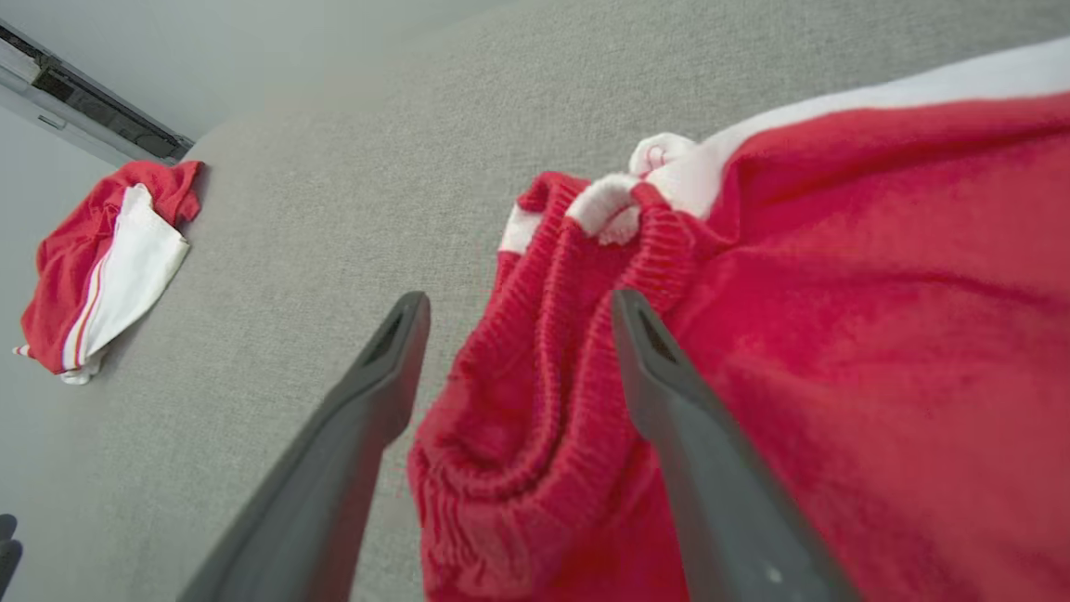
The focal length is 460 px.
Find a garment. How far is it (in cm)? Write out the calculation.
Pixel: (112, 252)
Opposite edges: (27, 356), (190, 161)
Size in the image = sqrt((190 - 27)^2 + (356 - 161)^2) = 254 px
True size ≈ 21.1 cm
Distance from the camera = focal length * true size / size in the image = 460 * 21.1 / 254 = 38.2 cm
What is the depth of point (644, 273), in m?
0.123
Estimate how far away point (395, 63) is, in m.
0.352
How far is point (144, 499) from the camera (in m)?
0.281
